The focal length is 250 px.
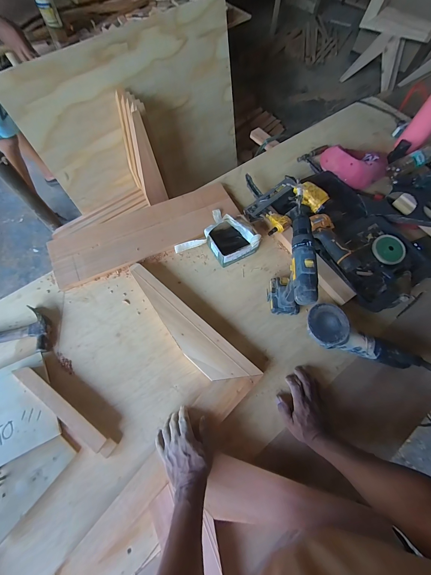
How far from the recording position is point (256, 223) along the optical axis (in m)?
0.819

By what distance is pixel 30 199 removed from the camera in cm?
115.0

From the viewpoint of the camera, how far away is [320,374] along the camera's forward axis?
65.3 cm

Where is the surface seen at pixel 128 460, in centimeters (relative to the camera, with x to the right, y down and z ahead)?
(-19.4, 38.7, 55.8)

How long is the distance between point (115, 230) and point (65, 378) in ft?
1.453

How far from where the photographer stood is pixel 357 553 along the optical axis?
0.277 m

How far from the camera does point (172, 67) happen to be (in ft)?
3.434

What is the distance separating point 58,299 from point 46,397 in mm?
263

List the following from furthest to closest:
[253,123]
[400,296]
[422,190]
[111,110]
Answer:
[253,123] > [111,110] > [422,190] > [400,296]

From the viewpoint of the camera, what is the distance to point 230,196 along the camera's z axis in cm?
86.2

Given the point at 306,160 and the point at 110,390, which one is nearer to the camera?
the point at 110,390

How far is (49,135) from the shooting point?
93.3cm

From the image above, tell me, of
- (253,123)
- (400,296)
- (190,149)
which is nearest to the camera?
(400,296)

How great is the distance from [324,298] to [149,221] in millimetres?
590

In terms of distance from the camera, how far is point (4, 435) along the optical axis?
0.543 metres

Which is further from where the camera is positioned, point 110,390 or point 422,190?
point 422,190

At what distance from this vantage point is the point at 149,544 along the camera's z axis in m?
0.496

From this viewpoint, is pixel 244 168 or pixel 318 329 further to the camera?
pixel 244 168

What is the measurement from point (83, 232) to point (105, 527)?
72.8cm

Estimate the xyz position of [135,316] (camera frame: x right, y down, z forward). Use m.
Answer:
(-0.220, 0.081, 0.686)

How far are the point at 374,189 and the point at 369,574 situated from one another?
98.4 cm

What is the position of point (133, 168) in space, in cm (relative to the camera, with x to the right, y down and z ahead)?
(-38.5, -56.1, 117.4)

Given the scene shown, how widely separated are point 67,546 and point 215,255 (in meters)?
0.728
